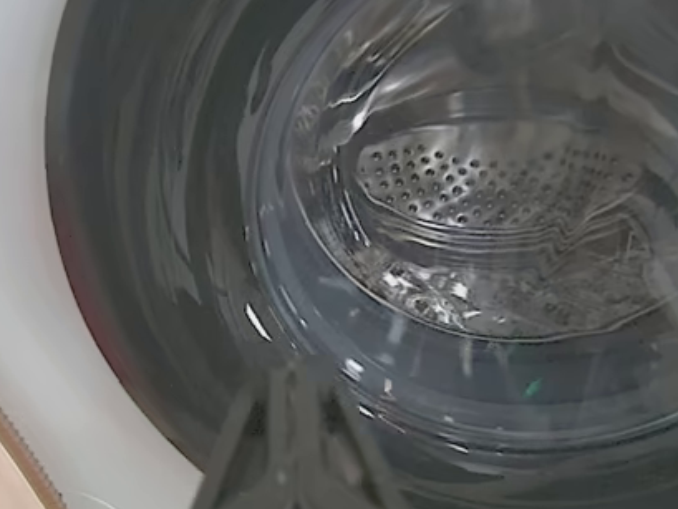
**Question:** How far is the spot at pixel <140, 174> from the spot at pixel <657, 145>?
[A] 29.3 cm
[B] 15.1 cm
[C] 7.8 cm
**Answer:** A

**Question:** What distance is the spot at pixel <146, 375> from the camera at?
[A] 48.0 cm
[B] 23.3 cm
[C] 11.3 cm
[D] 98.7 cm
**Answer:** A

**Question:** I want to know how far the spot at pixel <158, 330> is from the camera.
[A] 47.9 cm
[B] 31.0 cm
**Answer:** A

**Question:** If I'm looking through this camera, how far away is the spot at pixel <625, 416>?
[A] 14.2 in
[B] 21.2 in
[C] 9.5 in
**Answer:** B

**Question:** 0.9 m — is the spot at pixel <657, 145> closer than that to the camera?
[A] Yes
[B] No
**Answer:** A

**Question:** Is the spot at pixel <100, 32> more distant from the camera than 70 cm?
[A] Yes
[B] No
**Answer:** B

